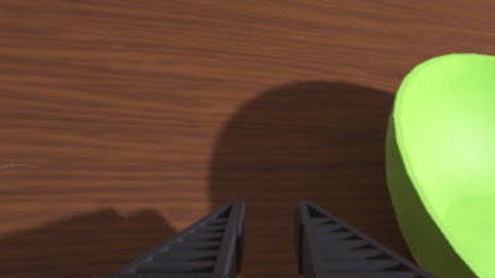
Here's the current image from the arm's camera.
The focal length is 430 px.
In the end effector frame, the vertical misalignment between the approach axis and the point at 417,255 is 1.6 cm down.
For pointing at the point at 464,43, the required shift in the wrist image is up.
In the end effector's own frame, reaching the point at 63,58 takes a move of 11.1 cm left, 5.7 cm up and 9.6 cm forward.
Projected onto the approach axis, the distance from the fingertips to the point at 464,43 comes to 24.3 cm.
